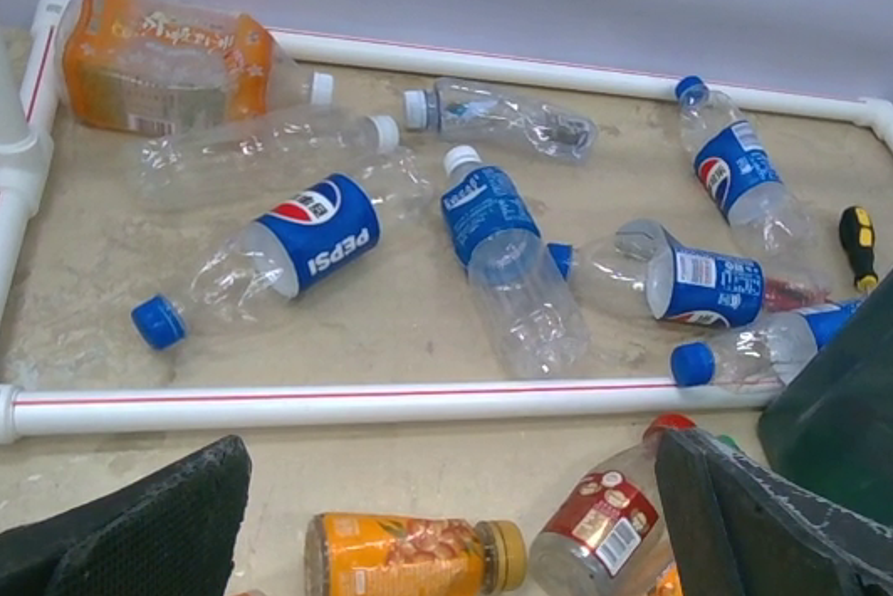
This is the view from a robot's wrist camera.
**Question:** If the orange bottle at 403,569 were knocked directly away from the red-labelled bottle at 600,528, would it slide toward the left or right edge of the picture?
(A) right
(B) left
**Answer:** (B)

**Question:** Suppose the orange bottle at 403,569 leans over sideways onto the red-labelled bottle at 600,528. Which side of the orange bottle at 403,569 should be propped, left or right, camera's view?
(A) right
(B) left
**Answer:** (A)

